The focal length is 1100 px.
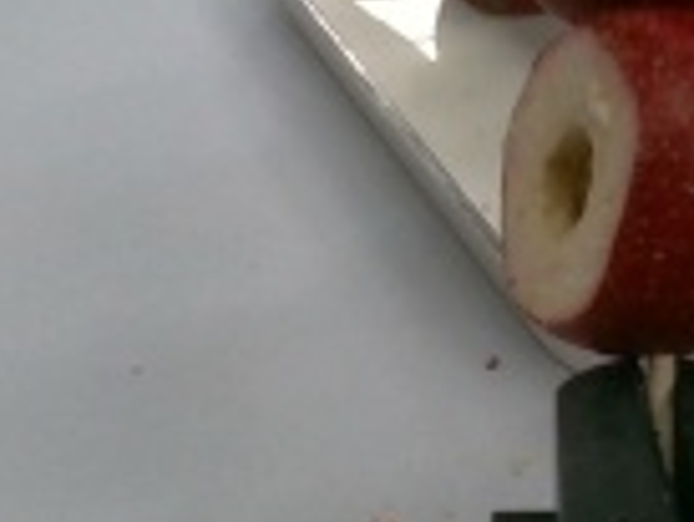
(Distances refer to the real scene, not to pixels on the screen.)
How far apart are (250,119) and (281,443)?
73mm

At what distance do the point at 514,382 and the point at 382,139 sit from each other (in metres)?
0.061

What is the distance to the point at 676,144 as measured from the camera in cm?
8.4

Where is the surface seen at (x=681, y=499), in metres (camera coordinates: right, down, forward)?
(0.027, 0.020, 0.086)

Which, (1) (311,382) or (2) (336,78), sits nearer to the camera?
(1) (311,382)

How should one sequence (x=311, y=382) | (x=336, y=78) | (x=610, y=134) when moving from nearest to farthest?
(x=610, y=134) → (x=311, y=382) → (x=336, y=78)

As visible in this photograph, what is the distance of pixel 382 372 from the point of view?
0.174 m

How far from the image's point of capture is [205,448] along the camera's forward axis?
164 mm

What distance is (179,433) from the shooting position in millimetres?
165

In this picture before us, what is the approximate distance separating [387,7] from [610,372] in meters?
0.153

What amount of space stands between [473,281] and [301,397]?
0.038m

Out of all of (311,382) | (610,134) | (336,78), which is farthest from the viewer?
(336,78)

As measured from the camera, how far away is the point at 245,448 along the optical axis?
0.164 meters

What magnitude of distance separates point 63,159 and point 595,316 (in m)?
0.134

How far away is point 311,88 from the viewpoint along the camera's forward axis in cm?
22.2

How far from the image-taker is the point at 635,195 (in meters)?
0.086

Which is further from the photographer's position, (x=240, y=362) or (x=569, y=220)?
(x=240, y=362)

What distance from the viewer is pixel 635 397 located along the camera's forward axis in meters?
0.094

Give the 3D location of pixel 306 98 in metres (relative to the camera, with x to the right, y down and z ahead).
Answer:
(-0.007, -0.030, 0.220)

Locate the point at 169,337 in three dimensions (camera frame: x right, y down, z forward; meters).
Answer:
(-0.027, 0.012, 0.178)

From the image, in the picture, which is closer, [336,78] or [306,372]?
[306,372]

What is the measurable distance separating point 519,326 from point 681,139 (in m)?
0.100

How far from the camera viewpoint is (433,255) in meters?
0.192
